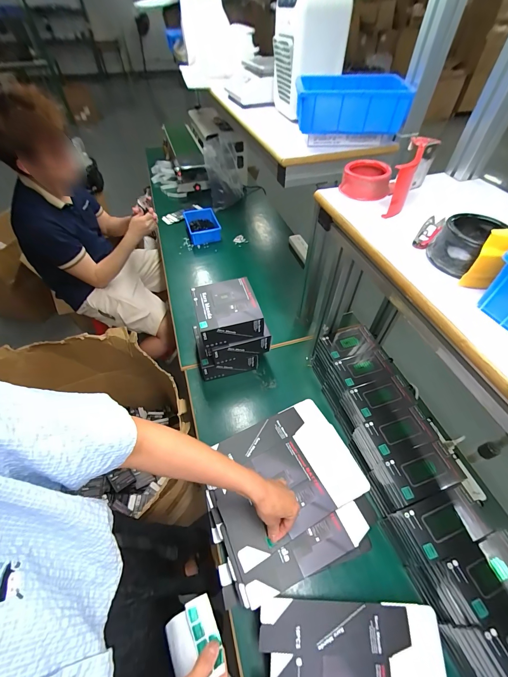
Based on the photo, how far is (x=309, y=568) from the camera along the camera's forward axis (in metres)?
0.490

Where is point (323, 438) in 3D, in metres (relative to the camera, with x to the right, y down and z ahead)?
(0.159, 0.228, 0.645)

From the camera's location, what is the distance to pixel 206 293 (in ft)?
2.337

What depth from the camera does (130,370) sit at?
123.9 cm

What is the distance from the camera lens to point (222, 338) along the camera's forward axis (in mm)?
680

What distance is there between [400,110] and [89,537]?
78.8cm

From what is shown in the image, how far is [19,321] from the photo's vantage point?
170.0 cm

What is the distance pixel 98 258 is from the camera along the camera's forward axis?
1.106m

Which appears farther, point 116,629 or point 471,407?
point 471,407

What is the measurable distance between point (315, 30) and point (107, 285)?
1.013m

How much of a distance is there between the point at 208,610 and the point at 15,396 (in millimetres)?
423

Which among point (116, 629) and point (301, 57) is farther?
point (301, 57)

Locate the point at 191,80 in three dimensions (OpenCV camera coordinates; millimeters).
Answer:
(-255, -1052, 1154)

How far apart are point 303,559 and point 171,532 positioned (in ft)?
1.009

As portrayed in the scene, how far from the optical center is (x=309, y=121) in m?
0.522

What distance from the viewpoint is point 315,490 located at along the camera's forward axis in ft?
1.876

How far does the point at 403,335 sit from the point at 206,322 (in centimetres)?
82.8

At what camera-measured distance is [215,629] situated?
1.358 ft

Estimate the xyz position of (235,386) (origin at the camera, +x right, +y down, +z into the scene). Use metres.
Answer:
(-0.052, 0.133, 0.781)

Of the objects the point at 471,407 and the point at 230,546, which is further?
the point at 471,407

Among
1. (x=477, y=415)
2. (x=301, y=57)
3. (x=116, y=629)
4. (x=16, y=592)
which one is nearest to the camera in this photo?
(x=16, y=592)

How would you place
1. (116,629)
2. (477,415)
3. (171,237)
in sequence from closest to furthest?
(116,629), (477,415), (171,237)
